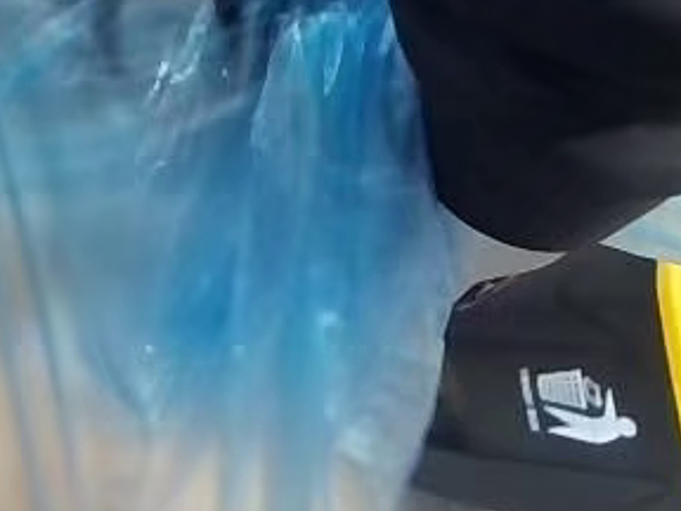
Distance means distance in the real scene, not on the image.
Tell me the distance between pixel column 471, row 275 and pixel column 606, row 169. 1.1 inches.
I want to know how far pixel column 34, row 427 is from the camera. 4.1 inches.
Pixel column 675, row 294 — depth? 21.8 inches.
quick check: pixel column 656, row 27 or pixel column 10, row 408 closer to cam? Pixel column 656, row 27.
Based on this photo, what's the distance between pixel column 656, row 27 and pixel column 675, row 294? 21.8 inches.
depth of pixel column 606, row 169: 3.0 inches.
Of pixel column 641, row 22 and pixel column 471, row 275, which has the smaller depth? Pixel column 641, row 22.
